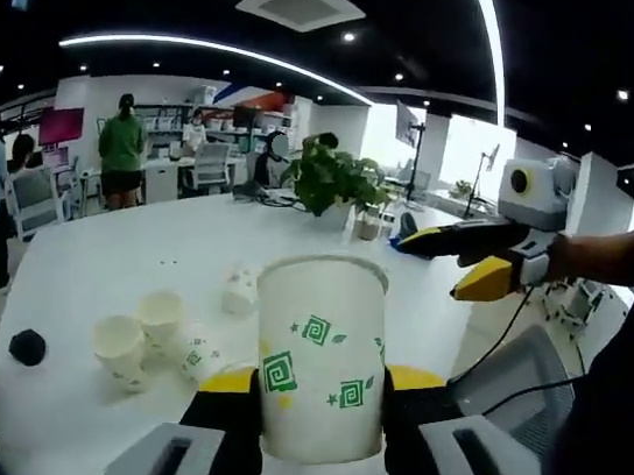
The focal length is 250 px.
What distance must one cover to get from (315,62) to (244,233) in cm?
478.4

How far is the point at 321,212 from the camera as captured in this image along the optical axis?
884 millimetres

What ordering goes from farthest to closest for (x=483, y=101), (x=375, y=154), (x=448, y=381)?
(x=375, y=154) > (x=483, y=101) > (x=448, y=381)

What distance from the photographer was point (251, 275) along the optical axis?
42.3cm

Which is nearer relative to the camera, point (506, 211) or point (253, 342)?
point (506, 211)

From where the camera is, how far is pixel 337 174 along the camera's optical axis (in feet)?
2.631

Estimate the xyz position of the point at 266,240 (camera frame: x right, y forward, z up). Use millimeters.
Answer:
(-152, 730, -8)

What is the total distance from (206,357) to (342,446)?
23.5cm

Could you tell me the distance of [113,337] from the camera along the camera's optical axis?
7.69 inches

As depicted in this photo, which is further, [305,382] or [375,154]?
[375,154]

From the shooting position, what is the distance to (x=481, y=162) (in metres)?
2.434

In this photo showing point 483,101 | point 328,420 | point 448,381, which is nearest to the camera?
point 328,420

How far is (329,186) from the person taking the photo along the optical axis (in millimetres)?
810

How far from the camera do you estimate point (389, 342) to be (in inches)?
15.44

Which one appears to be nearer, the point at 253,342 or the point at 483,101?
the point at 253,342

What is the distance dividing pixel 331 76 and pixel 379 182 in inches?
203.49

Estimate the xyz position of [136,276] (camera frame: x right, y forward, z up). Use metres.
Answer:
(-0.399, 0.434, -0.079)

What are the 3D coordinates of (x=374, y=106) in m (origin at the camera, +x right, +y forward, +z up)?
(1.451, 5.520, 3.348)

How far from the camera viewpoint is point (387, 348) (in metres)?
0.377

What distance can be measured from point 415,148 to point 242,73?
451.4cm

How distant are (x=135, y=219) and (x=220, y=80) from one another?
546.2 centimetres

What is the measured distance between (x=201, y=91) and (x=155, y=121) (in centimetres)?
118.4

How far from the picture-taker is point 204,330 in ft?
0.905
